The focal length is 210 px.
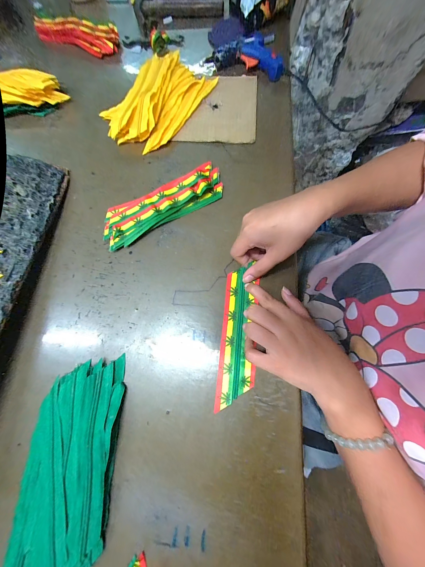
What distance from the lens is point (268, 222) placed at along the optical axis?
0.238 m

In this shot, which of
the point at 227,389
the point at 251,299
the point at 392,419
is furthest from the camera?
the point at 251,299

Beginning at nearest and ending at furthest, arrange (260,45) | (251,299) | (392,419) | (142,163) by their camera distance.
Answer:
(392,419) → (251,299) → (142,163) → (260,45)

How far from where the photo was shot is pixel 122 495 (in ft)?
0.762

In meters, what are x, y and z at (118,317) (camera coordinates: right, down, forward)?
(-0.128, 0.046, 0.286)

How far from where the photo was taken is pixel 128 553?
219mm

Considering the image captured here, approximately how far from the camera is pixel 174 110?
1.244 ft

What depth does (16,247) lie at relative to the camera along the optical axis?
0.946 ft

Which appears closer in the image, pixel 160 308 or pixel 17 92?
pixel 160 308

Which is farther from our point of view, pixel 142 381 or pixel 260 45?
pixel 260 45

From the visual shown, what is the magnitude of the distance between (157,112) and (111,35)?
244mm

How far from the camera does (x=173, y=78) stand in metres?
0.389

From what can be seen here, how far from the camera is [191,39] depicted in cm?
45.3

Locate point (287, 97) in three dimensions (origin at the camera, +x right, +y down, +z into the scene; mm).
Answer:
(139, -346, 391)

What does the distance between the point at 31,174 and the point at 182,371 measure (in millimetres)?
382

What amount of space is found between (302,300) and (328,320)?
0.065 metres

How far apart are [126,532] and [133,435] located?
0.090 metres

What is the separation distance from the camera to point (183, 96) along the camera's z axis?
0.383 metres

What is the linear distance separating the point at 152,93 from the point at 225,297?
0.372 m

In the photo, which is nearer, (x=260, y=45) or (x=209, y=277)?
(x=209, y=277)

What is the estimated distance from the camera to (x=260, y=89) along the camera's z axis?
0.397 metres

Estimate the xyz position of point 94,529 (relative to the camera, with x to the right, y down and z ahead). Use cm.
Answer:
(-11.9, 24.9, 21.3)

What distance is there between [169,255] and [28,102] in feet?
1.284
